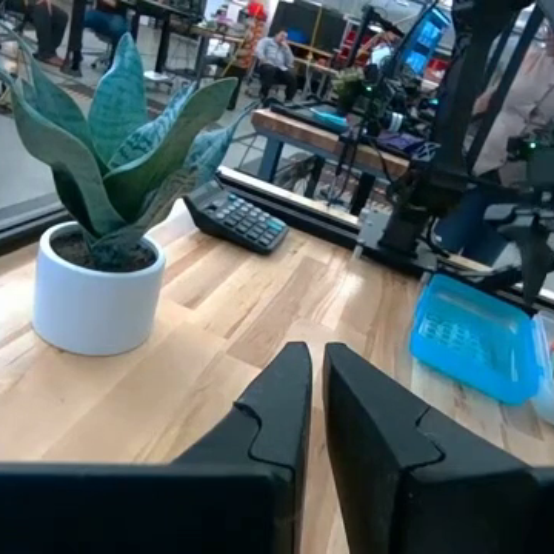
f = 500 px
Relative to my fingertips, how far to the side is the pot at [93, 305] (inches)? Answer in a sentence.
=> The lateral shift required before the jaws line up with the pot at [93, 305] is 5.9 in left.
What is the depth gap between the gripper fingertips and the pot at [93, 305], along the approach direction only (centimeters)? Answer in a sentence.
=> In the pointing direction, the distance still to close between the jaws and the pot at [93, 305] is 24.8 cm.
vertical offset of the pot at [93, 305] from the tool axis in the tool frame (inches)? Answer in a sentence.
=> The up/down move of the end effector in its own frame that lines it up with the pot at [93, 305] is 3.5 in down.
